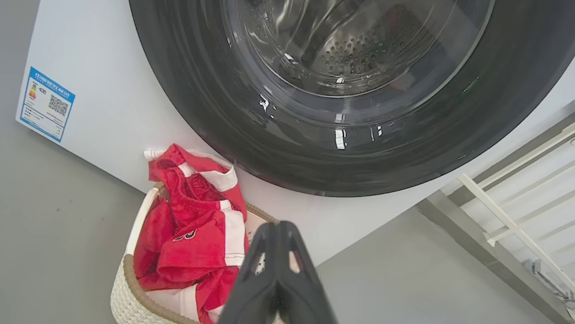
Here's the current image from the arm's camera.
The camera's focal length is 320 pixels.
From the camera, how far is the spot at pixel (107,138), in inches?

19.7 in.

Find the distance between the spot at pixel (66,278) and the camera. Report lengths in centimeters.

41.8 cm.

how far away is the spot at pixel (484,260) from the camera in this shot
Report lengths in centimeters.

151.3 cm.

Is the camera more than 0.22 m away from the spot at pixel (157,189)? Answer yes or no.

Yes.

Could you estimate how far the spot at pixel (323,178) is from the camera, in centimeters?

45.4 cm.

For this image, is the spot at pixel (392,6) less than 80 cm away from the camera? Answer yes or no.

Yes.

